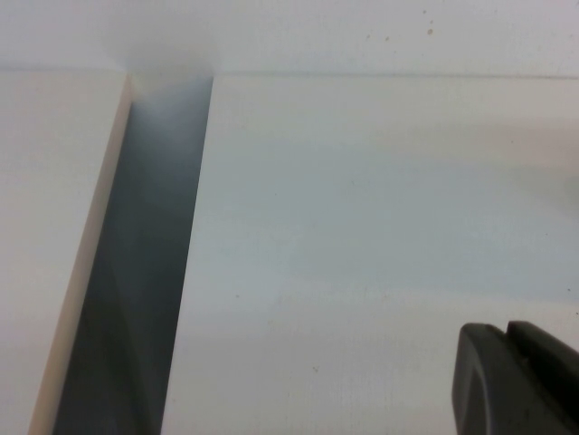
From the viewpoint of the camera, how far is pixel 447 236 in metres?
0.417

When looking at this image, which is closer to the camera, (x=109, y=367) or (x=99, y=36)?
(x=99, y=36)

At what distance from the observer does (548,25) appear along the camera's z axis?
534mm

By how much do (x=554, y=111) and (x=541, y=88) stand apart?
0.041 m

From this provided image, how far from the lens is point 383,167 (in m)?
0.474

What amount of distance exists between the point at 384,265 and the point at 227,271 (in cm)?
11.5

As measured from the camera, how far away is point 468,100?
545 millimetres

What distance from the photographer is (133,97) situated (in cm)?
59.8

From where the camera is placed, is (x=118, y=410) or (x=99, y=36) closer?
(x=99, y=36)

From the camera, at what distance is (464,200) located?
1.454 ft

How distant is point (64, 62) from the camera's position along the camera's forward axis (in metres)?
0.573

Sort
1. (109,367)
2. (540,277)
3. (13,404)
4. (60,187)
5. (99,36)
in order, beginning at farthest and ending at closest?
1. (109,367)
2. (99,36)
3. (60,187)
4. (540,277)
5. (13,404)

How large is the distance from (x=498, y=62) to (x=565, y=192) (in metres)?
0.180

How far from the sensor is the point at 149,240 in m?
0.740

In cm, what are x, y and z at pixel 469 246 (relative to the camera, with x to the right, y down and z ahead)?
(13.4, 2.0, 40.8)

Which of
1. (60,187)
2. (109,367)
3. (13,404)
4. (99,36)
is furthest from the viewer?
(109,367)

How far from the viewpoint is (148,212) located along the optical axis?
71.1 centimetres

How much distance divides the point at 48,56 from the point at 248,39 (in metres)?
0.210

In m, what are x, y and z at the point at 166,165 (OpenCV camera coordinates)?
(-0.152, -0.066, 0.663)

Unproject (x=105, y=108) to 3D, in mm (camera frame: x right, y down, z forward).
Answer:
(-184, -111, 542)

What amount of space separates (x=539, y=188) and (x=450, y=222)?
0.088 m

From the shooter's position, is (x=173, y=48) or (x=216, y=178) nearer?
(x=216, y=178)

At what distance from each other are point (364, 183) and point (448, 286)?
0.119 meters
